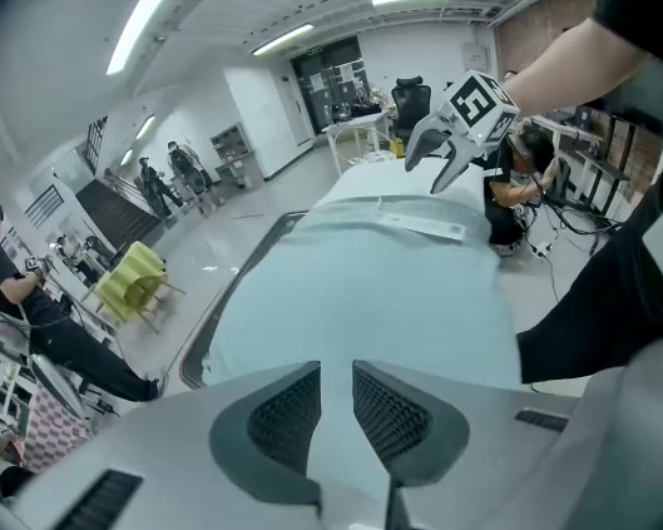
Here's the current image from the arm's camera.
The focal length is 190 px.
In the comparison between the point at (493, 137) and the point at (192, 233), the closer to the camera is the point at (493, 137).
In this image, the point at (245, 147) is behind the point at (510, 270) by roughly 2.27 m.
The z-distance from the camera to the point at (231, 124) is 2.93 m.
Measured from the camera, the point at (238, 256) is 1.93 m away.
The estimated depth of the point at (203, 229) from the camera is 2.88 m.
